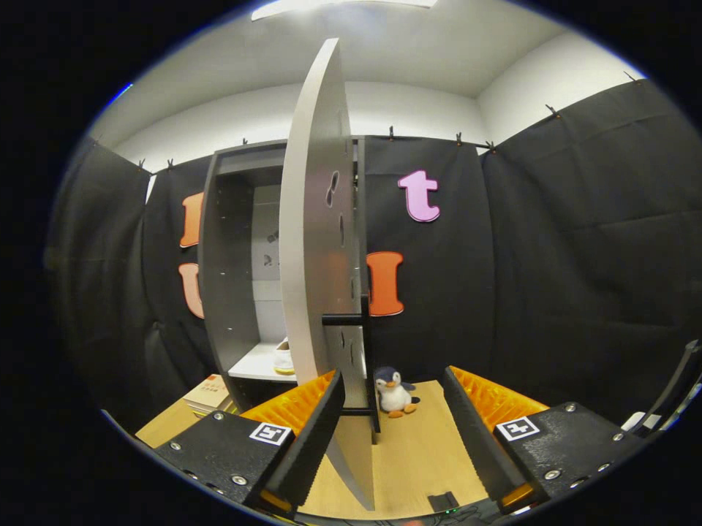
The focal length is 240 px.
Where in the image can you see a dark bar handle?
[346,318]

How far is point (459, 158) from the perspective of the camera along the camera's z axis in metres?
1.055

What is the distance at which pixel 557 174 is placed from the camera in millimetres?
594

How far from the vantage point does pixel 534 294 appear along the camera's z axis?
2.530ft

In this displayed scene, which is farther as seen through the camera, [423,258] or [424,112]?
[424,112]

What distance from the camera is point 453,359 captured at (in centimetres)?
97.9

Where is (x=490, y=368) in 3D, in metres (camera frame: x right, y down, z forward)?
(0.700, 0.634, 0.974)

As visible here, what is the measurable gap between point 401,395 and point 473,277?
68.6 cm

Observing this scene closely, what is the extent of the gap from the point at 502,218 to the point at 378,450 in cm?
120.2

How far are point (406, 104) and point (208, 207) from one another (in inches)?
69.66

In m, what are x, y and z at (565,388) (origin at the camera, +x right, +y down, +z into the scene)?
(0.774, 0.545, 0.494)

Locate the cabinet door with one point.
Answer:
(317, 256)

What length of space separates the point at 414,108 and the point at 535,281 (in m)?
1.664

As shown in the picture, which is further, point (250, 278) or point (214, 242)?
point (250, 278)

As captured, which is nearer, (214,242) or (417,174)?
(214,242)

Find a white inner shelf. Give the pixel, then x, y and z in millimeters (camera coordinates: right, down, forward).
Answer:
(254, 365), at (-261, 293, 530)

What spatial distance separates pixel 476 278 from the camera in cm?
100.3

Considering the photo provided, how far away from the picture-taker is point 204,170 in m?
0.955

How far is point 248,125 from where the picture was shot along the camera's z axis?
4.213 ft

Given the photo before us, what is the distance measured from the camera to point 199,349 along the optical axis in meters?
0.958

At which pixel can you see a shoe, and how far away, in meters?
(284, 358), 0.493 meters
